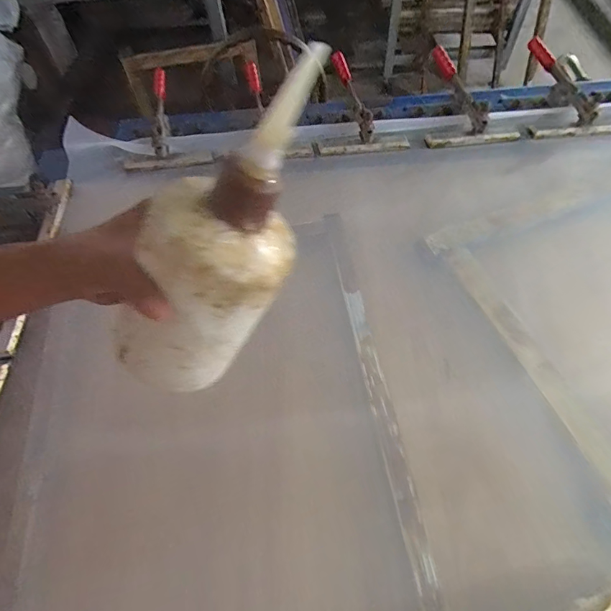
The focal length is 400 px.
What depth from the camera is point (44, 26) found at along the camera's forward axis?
4.425ft

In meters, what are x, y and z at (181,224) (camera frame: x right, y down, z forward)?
(-0.072, -0.047, 0.232)

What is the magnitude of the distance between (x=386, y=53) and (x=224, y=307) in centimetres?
210.9

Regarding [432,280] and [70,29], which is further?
[70,29]

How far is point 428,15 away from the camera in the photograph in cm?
174.7

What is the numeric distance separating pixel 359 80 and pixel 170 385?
2.102 metres

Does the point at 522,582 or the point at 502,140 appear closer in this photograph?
the point at 522,582

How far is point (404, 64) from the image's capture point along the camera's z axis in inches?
76.99

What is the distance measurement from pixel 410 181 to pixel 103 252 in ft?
1.638

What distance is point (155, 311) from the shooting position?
0.256 metres

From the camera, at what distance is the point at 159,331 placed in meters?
0.266

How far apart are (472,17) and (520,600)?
2.178 meters

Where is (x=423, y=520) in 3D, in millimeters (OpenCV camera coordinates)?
(114, 210, 391)

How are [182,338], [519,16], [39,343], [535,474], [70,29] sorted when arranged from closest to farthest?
[182,338] → [535,474] → [39,343] → [70,29] → [519,16]

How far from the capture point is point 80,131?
0.591 meters

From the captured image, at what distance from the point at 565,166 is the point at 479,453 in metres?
0.487

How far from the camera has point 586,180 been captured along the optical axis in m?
0.614

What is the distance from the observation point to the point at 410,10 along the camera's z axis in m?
1.815

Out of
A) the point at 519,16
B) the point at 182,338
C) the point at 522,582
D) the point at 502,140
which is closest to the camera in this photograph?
the point at 182,338

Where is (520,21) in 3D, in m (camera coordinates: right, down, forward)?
(0.968, -1.283, 1.811)

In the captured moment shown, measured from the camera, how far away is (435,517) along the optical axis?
392 mm

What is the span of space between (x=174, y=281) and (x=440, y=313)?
1.205 ft

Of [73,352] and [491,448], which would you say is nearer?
[491,448]
